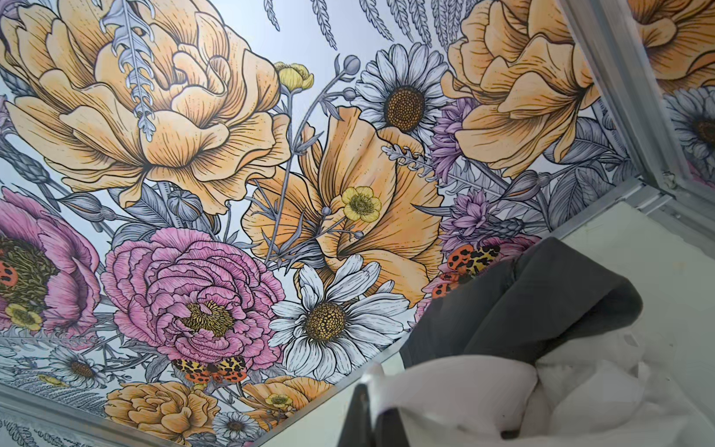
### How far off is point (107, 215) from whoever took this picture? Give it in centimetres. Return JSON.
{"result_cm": 47.6}

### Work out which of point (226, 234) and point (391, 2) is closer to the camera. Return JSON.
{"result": "point (391, 2)"}

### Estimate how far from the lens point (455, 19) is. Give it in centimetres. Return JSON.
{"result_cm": 33.9}

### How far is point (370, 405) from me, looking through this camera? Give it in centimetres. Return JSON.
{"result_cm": 7.7}

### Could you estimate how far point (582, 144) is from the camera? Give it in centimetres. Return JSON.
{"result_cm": 40.6}

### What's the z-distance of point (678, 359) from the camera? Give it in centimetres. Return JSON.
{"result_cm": 26.2}

